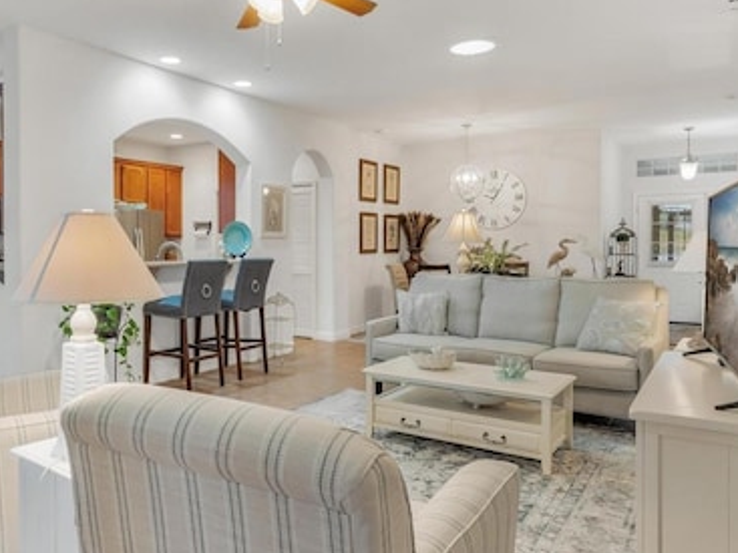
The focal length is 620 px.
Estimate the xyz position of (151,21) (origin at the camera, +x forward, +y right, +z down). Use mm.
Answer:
(3464, -1277, -1500)

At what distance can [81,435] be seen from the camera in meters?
1.19

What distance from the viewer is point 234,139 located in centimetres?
533

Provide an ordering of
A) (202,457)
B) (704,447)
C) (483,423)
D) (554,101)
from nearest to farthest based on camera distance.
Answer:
(202,457)
(704,447)
(483,423)
(554,101)

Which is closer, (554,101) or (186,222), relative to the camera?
(554,101)

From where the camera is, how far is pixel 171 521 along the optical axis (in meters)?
1.14

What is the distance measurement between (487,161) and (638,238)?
246 cm

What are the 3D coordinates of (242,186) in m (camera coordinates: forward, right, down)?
(5.60, -1.18, -0.83)

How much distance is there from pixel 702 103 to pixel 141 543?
677 cm

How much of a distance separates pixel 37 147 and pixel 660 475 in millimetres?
3576

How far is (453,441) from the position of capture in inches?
143

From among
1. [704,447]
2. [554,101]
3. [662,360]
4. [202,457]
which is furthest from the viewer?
[554,101]

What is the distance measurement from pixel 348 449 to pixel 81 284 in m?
1.08

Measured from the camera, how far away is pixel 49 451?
1764mm

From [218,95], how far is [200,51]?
1.03 meters

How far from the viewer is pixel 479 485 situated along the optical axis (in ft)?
5.20

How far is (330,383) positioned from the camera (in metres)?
5.26

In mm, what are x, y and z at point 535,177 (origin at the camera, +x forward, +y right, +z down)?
(8289, 2071, -1271)

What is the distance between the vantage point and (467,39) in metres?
4.09

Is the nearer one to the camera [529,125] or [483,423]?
[483,423]

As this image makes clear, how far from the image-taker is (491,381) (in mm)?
3589

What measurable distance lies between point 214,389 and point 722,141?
24.4 feet

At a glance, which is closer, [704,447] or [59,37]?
[704,447]
